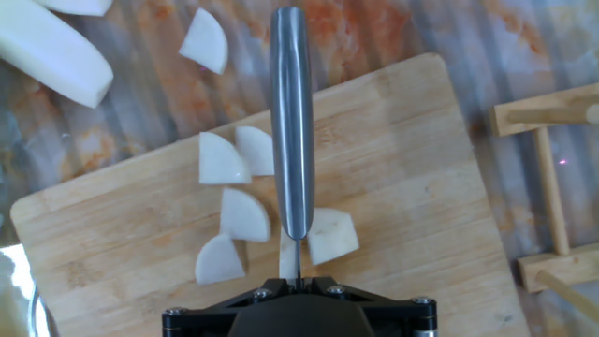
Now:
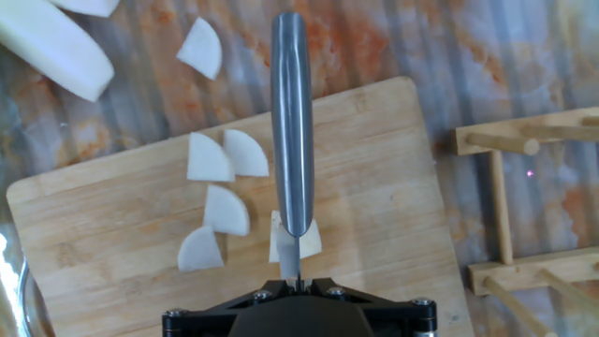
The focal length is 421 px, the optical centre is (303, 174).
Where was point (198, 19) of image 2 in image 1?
[199, 10]
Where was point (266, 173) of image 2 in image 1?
hidden
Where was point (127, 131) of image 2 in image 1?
[133, 137]
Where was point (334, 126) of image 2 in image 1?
[356, 114]
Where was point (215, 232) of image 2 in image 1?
[233, 240]
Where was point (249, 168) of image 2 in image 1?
[265, 167]
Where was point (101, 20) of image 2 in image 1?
[96, 19]
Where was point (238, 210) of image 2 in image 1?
[256, 213]
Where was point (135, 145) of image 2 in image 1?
[142, 151]
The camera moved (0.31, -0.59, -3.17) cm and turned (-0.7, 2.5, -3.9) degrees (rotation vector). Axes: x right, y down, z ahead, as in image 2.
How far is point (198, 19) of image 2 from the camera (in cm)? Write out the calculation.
Match in image 1: (199, 10)
Lens distortion: small
Without the rotation = (199, 10) rotated by (0.7, -2.5, 3.9) degrees = (191, -5)
Disparity in y = -5 - 19 = -24 px
Pixels from centre = -5 - 174 = -179 px
Depth = (focal length * move down - pixels from centre * move ahead) / disparity = (421 * (-0.59) - (-179) * (-3.17)) / (-24) = (-248.39 - 567.43) / (-24) = -815.82 / (-24) = 34.0 cm
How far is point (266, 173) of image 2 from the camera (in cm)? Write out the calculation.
Match in image 1: hidden, so can't triangulate
Estimated depth ~ 32.9 cm
